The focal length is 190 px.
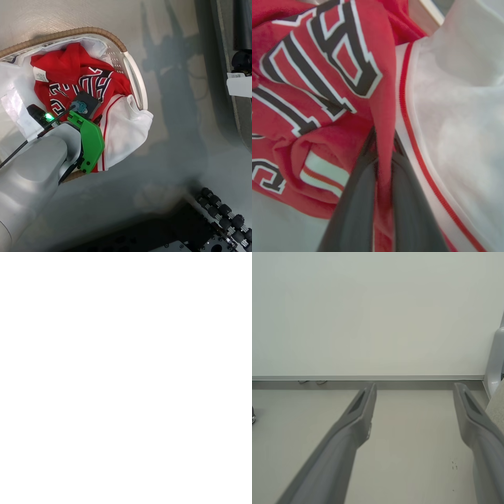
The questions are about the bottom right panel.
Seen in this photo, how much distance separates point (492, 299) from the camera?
1.366ft

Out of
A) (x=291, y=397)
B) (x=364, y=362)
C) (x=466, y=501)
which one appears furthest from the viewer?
(x=291, y=397)

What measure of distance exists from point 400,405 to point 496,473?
1.823 feet

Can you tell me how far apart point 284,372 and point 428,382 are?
1.590 feet

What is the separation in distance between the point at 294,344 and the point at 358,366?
19.3 centimetres

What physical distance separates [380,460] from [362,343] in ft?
1.03

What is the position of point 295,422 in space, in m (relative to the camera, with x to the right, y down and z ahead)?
(-0.247, 0.134, 0.626)

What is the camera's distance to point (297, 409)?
2.190 feet

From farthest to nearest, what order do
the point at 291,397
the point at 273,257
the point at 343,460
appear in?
1. the point at 291,397
2. the point at 273,257
3. the point at 343,460

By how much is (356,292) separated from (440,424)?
1.353ft

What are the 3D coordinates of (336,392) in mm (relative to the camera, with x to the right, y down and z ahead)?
(-141, 51, 704)

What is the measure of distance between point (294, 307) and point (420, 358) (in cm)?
36.3

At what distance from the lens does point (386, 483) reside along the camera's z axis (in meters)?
0.44

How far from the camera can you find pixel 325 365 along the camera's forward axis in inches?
24.79

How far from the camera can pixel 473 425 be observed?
77 millimetres

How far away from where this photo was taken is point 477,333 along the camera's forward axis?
47.5cm

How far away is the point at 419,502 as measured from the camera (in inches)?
15.59

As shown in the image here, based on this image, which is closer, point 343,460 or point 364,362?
point 343,460

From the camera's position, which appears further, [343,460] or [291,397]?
[291,397]

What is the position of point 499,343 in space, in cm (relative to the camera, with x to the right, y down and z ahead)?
(32.0, -9.0, 46.5)

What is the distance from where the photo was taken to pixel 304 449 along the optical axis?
1.792 ft

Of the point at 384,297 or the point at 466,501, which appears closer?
the point at 466,501

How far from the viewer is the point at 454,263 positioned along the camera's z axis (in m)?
0.39
